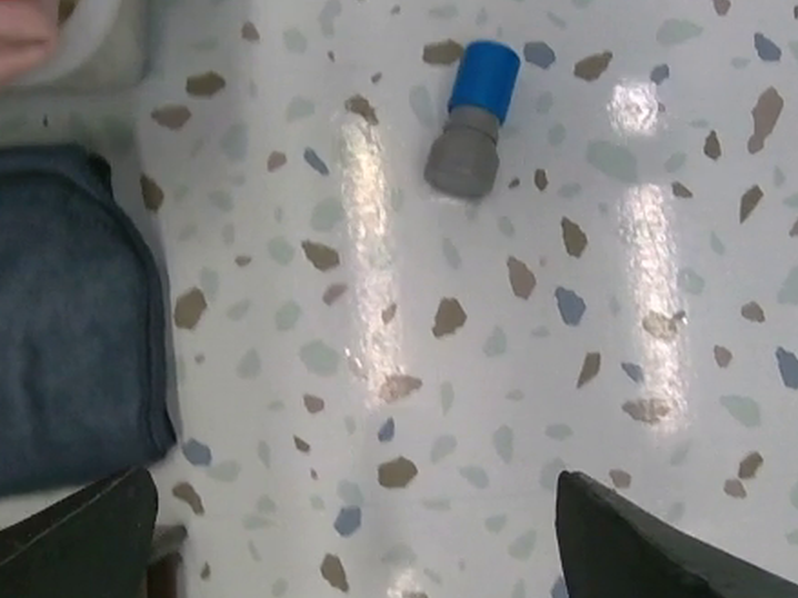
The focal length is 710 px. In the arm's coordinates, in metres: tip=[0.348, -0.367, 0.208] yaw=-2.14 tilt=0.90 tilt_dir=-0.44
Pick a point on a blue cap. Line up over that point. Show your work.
Blue cap: at (486, 75)
Going straight down, the gripper lands at: (431, 438)
Gap right in the picture ≈ 0.027 m
Gap up in the picture ≈ 0.162 m
Picture right, in the arm's axes = (cos(yaw), sin(yaw)) = (cos(-2.14), sin(-2.14)) = (-0.539, -0.842)
Picture up, in the arm's axes = (-sin(yaw), cos(yaw)) = (0.842, -0.539)
Move = gap right × picture right + gap up × picture up = 0.027 × (-0.539, -0.842) + 0.162 × (0.842, -0.539) = (0.122, -0.110) m
New position = tip + move = (0.348, -0.367) + (0.122, -0.110) = (0.470, -0.477) m
Distance to move = √(0.122² + (-0.110)²) = 0.164 m
Lined up before the move (within 0.02 m)? 0.164 ≥ 0.02, so no
